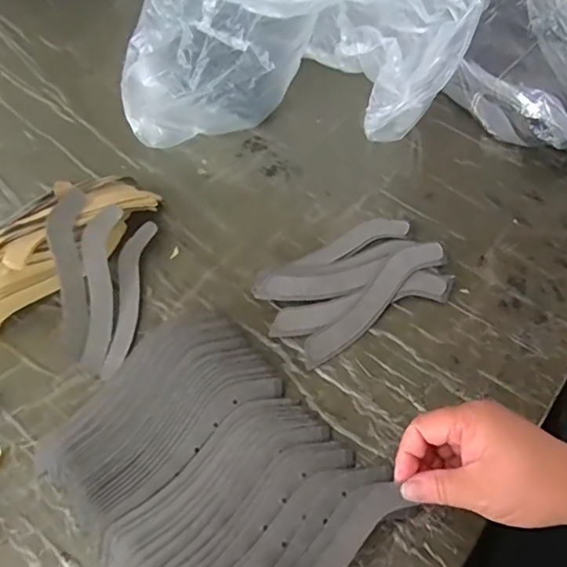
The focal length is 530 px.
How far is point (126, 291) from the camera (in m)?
0.460
